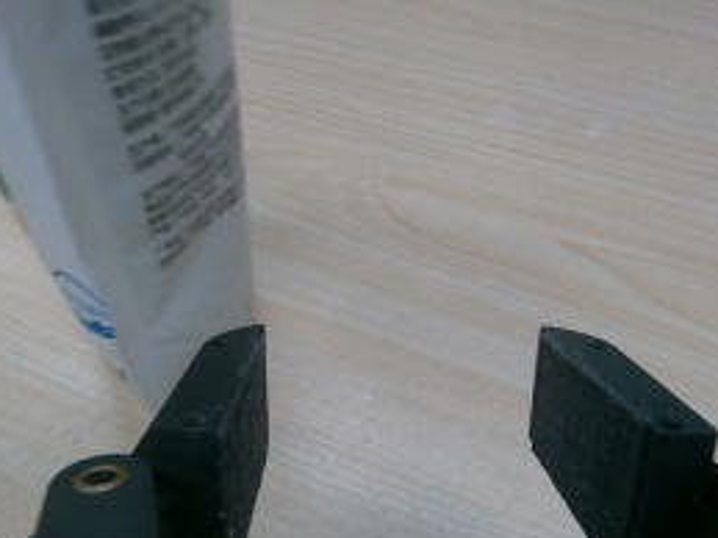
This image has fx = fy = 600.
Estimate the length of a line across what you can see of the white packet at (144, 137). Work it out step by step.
Real size ≈ 4.8 cm
Opposite edges: (18, 213), (234, 83)
Size in pixels = √((234 − 18)² + (213 − 83)²) = 252 px
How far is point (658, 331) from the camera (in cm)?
18.7
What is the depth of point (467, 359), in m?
0.18
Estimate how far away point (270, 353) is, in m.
0.17
